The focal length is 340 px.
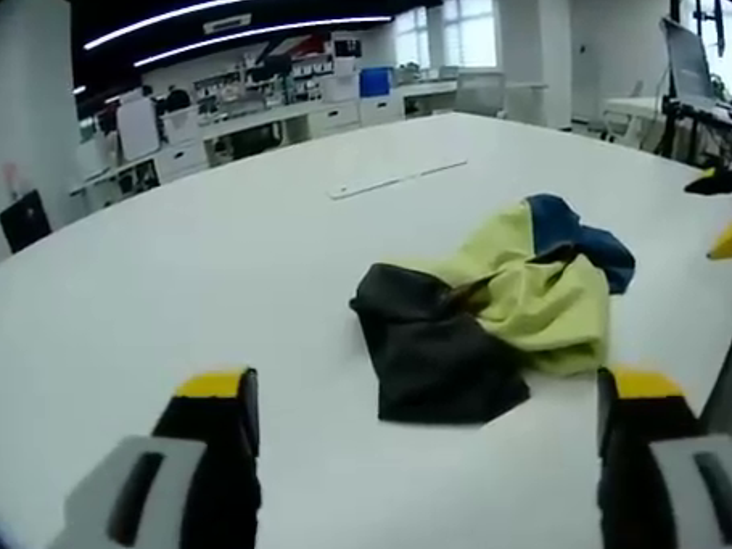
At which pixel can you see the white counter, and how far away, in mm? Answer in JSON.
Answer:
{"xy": [184, 287], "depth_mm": 413}

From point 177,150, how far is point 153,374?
2185 mm

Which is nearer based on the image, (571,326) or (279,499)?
(279,499)

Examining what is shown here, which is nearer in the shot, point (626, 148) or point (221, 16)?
point (626, 148)

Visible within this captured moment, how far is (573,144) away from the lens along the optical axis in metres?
0.706

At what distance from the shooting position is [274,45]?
550.4 cm

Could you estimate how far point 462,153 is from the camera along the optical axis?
2.368 feet

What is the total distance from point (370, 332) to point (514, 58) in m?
4.950

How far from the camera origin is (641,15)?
7.953ft

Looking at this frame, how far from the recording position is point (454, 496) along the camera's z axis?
166 mm

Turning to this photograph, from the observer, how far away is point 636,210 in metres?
0.386

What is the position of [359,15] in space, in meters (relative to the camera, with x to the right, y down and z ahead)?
(-0.359, -5.168, 5.415)

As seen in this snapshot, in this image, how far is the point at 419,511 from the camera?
16.3 centimetres

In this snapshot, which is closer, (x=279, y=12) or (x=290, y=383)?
(x=290, y=383)

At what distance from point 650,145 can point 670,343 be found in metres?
2.478

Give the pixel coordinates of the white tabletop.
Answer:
[135,303]

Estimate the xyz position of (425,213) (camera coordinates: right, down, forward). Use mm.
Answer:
(87, -89, 485)

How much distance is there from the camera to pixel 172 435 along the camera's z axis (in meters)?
0.073

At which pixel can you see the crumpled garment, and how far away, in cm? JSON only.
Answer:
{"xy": [494, 303], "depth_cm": 26.2}

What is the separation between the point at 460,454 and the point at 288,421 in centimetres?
12.3
